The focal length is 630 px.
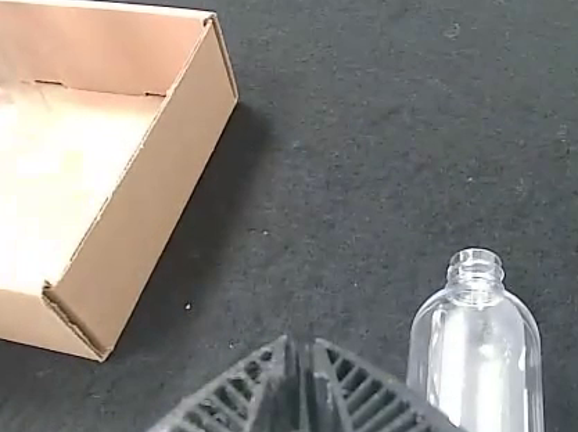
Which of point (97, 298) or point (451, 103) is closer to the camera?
point (97, 298)

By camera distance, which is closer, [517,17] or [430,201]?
[430,201]

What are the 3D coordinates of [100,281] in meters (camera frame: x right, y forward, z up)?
(-0.070, 0.240, -0.025)

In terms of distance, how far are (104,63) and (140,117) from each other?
1.21 inches

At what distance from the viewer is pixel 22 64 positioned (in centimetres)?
34.7

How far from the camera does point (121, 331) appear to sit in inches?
10.18

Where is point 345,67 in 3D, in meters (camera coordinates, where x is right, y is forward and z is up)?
(0.030, 0.329, 0.077)

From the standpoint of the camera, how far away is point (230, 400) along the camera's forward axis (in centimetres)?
11.2

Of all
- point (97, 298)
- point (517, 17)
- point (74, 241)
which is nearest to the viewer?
point (97, 298)

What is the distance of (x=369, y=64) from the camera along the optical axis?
0.33 metres

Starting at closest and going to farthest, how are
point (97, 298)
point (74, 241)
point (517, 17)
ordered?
point (97, 298), point (74, 241), point (517, 17)

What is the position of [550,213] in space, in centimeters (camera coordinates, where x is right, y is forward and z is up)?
(10.8, 25.2, 0.1)

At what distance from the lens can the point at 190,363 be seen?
0.24 m

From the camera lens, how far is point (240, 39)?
357 mm

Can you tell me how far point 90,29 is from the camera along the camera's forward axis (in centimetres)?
31.1

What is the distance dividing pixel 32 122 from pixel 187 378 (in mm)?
170

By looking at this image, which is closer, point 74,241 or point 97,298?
point 97,298

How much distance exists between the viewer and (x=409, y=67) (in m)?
0.32

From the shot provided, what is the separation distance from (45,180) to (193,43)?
9.6 centimetres

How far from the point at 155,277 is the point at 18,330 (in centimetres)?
5.5

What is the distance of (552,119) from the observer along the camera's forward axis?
28.2 centimetres

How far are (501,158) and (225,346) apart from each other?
0.475 feet

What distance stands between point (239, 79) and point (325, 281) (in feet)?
0.44
